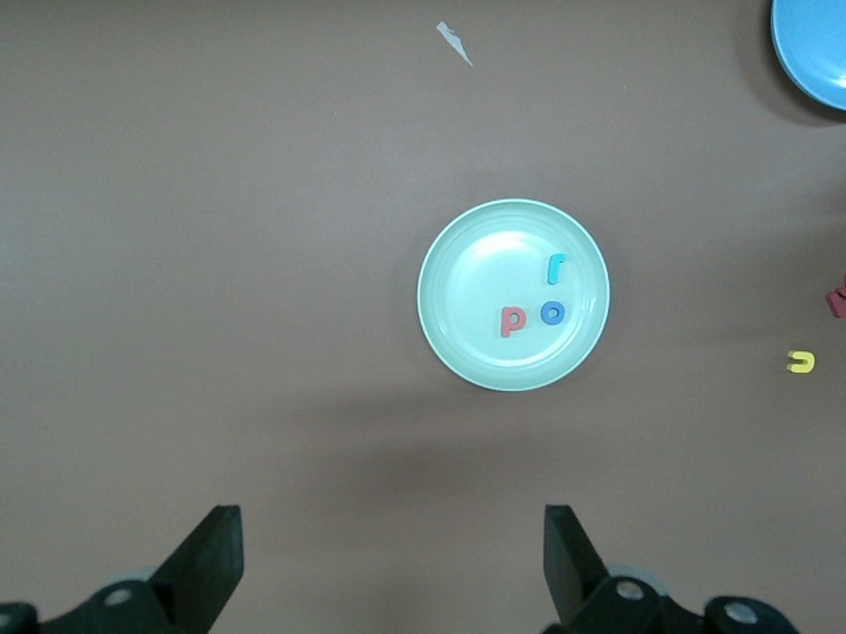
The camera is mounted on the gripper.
The lateral move that lines the hand up with the blue plate at pixel [512, 287] is 3.9 in to the right.
Along the tool axis, the blue plate at pixel [512, 287] sits beyond the tool tip by 15.3 in.
